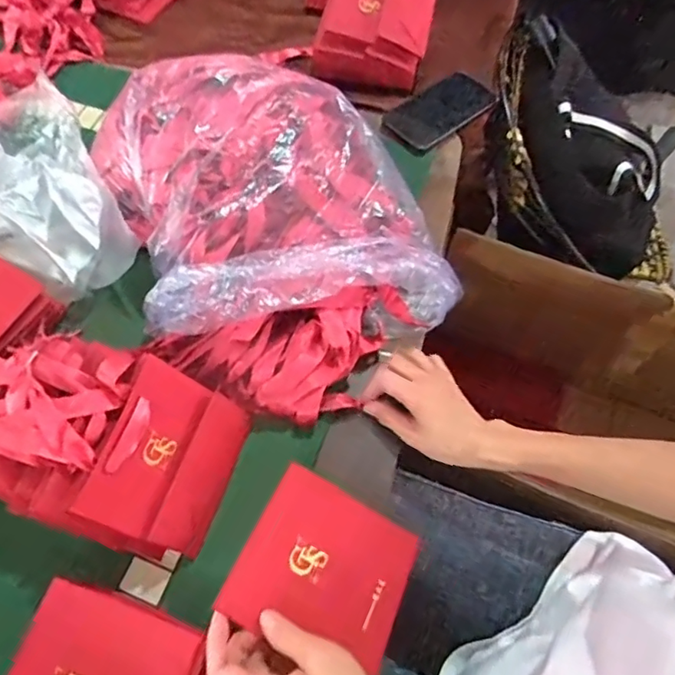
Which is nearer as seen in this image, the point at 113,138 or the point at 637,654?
the point at 637,654

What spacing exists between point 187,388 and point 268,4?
2.242ft

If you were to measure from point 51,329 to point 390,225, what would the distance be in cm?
37.4

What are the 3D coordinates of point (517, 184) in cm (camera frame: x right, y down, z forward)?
(24.3, -20.8, 74.7)

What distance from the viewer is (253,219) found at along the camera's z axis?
0.534 m

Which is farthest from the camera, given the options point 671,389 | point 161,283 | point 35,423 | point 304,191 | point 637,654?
point 671,389

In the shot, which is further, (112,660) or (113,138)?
(113,138)

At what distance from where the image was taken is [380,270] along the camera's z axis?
1.764 ft

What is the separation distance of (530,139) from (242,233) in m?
0.513

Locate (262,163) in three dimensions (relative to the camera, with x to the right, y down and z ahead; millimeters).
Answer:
(-76, -175, 545)

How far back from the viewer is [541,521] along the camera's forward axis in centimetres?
59.4

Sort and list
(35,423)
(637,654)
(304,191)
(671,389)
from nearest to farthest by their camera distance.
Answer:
1. (637,654)
2. (35,423)
3. (304,191)
4. (671,389)

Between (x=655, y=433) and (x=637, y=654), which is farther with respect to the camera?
(x=655, y=433)

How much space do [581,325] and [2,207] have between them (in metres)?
0.790

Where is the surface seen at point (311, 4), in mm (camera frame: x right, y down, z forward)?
(-39, -502, 810)

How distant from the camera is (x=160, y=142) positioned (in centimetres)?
52.6

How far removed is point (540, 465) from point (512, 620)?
17.2 centimetres

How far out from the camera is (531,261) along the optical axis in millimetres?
778

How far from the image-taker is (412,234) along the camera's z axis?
22.84 inches

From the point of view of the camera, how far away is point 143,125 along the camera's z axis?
1.770 feet

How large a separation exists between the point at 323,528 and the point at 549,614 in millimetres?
227

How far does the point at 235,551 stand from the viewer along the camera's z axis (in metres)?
0.574

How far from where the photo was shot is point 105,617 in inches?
17.87
